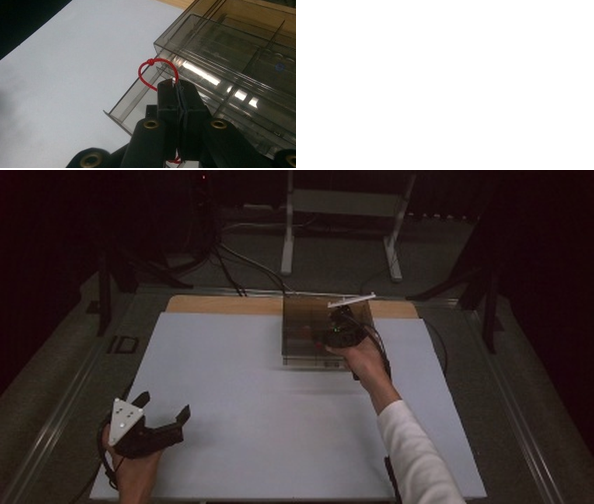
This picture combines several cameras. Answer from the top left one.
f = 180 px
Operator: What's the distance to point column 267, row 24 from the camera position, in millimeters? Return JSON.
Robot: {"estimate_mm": 219}
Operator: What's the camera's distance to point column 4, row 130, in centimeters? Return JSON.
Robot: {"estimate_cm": 31.8}
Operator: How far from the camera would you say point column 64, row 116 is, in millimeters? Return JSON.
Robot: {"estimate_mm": 296}
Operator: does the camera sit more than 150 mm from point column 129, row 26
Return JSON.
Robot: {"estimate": true}
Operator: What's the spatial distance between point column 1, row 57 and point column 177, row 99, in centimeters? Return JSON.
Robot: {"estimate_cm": 54.9}
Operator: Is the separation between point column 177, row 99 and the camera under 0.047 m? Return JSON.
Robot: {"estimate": false}
